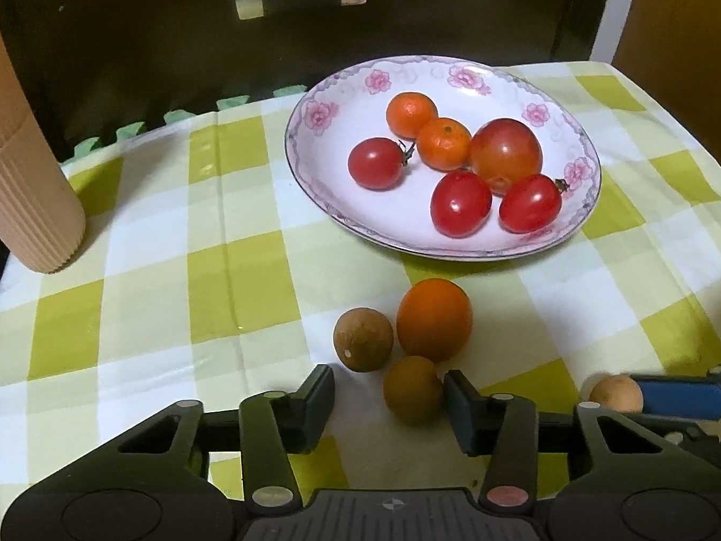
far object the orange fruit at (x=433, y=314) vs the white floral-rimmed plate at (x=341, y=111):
The white floral-rimmed plate.
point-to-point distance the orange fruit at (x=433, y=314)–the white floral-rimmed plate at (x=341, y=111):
154 millimetres.
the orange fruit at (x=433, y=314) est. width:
32 millimetres.
